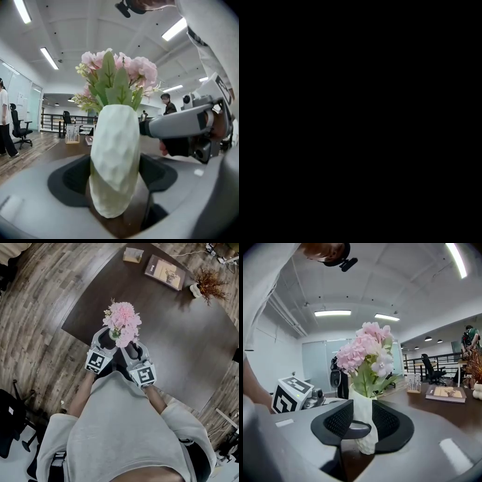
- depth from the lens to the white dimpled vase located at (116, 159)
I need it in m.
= 0.08
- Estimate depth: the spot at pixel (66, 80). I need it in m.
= 2.80
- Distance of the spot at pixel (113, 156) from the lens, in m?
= 0.08
